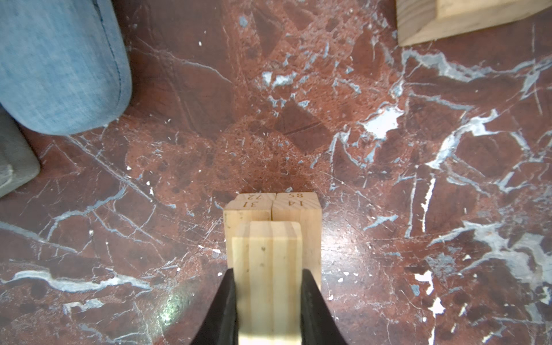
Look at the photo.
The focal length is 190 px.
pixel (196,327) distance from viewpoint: 15 cm
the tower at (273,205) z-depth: 10 cm
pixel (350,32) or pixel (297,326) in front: pixel (297,326)
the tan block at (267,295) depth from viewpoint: 8 cm
